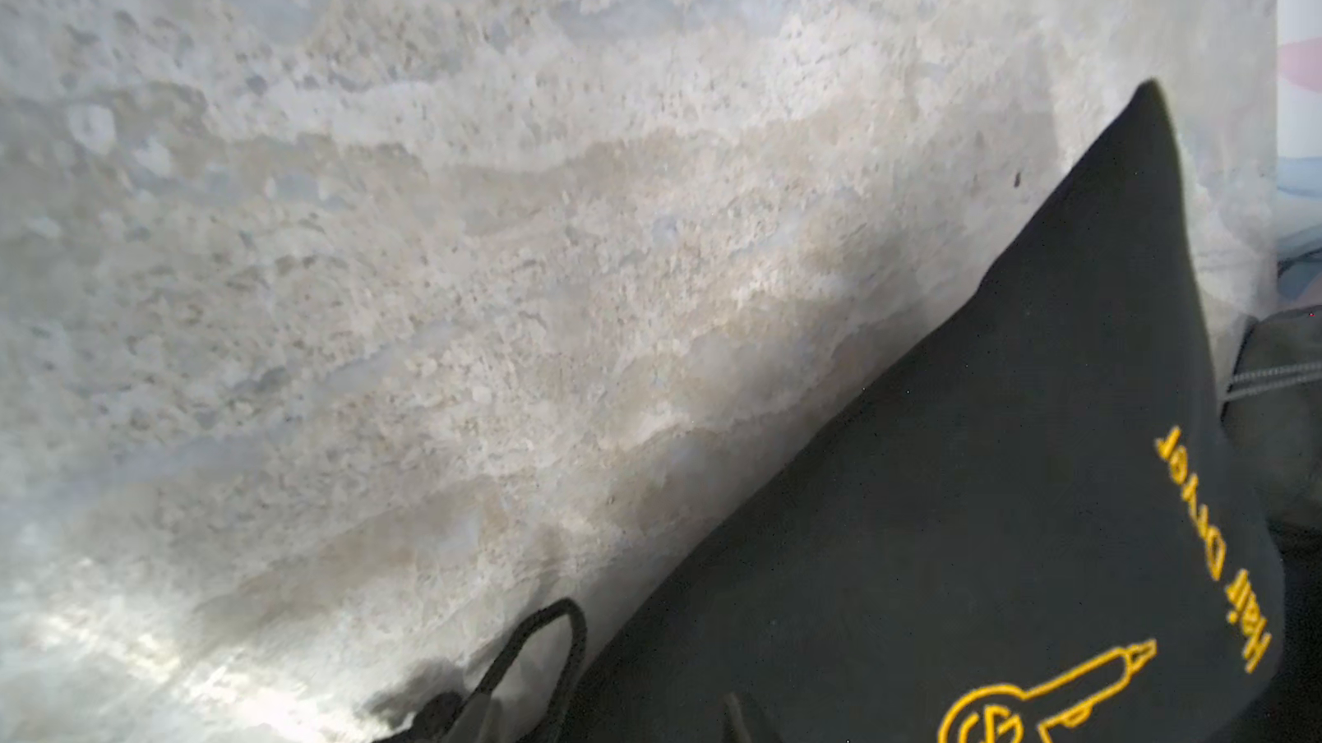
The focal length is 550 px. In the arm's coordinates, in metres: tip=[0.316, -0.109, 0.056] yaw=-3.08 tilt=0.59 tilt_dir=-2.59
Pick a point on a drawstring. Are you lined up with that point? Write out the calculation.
Drawstring: pixel (425, 723)
Where the gripper would land: (527, 603)
Gap right in the picture ≈ -0.025 m
Gap up in the picture ≈ -0.018 m
Picture right, in the arm's axes = (cos(yaw), sin(yaw)) = (cos(-3.08), sin(-3.08)) = (-0.998, -0.062)
Picture up, in the arm's axes = (-sin(yaw), cos(yaw)) = (0.062, -0.998)
Move = gap right · picture right + gap up · picture up = -0.025 · (-0.998, -0.062) + (-0.018) · (0.062, -0.998) = (0.024, 0.020) m
Goal = tip + move = (0.316, -0.109) + (0.024, 0.020) = (0.340, -0.089) m
Distance to move = √(0.024² + 0.020²) = 0.031 m
Lined up (within 0.02 m)? 0.031 ≥ 0.02, so no
